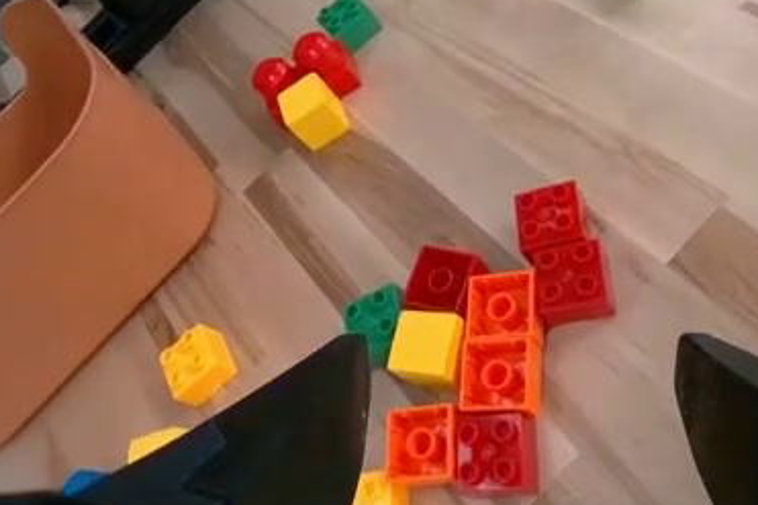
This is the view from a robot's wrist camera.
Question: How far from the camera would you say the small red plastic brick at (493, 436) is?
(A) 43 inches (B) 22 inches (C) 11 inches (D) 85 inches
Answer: (C)

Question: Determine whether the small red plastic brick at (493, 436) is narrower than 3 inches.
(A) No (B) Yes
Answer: (B)

